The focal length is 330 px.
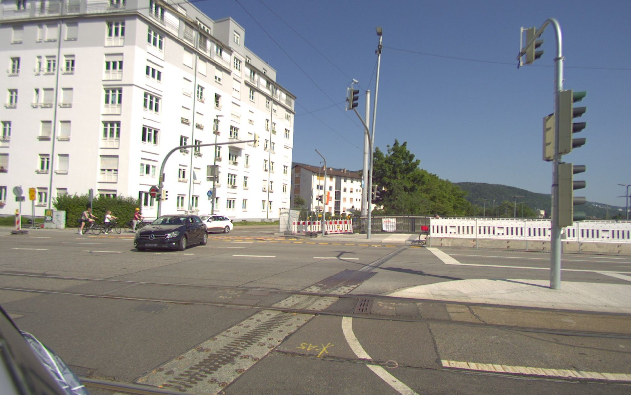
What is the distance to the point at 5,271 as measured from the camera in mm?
7836

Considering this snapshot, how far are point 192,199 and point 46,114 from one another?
14032 mm

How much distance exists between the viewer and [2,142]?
29298mm

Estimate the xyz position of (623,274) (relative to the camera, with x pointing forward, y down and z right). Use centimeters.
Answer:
(963, 222, 920)

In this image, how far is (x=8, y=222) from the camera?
1037 inches

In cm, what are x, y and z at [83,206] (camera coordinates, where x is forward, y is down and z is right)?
(2522, 73, -1742)

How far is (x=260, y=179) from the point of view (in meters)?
45.1

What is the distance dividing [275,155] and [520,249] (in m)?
37.2

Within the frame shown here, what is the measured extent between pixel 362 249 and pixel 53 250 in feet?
43.6

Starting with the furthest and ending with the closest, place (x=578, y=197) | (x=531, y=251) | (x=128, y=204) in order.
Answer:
(x=128, y=204) > (x=531, y=251) > (x=578, y=197)

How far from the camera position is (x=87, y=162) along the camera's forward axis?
27.7m

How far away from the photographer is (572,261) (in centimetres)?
1281

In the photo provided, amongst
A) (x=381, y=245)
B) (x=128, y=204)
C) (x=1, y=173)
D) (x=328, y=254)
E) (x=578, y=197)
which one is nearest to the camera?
(x=578, y=197)

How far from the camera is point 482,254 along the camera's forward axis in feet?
49.4

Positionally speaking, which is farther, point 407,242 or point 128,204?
point 128,204

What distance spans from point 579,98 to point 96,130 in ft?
105

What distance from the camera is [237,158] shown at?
40.5 m

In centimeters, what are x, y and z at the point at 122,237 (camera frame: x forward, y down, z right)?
(2241, 270, -1285)

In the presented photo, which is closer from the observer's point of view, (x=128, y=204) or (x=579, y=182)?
(x=579, y=182)

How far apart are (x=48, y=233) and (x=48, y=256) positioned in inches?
612

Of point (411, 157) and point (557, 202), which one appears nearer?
point (557, 202)

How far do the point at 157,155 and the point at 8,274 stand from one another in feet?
79.1

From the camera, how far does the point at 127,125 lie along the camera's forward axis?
1081 inches
